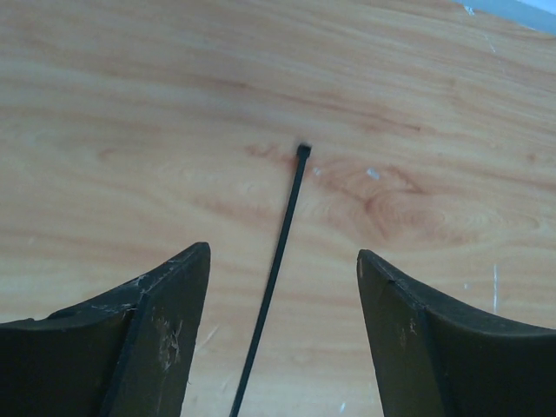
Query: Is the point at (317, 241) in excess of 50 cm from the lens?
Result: No.
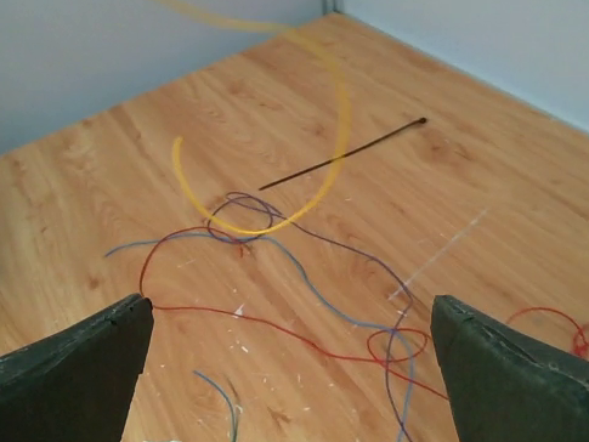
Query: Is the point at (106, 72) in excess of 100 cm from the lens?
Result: No.
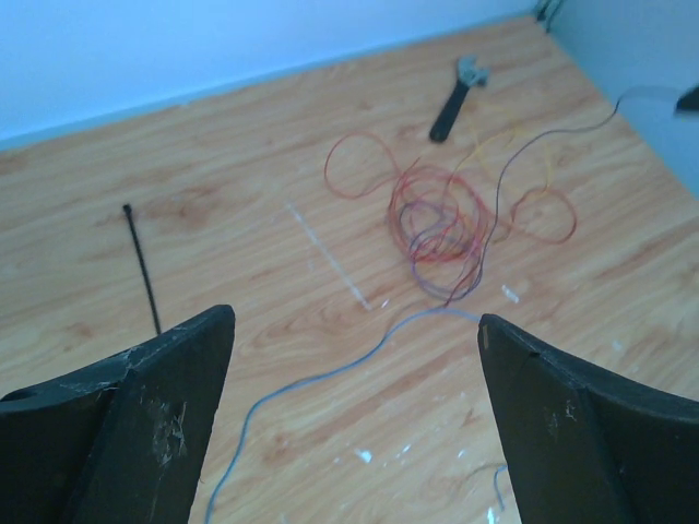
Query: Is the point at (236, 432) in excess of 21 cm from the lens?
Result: Yes.
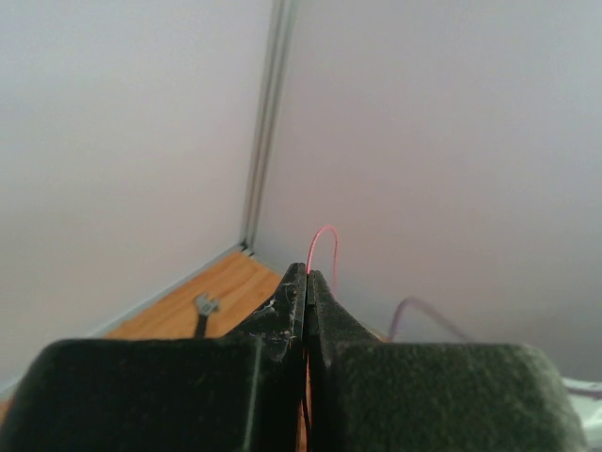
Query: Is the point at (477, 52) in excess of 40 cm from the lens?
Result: Yes.
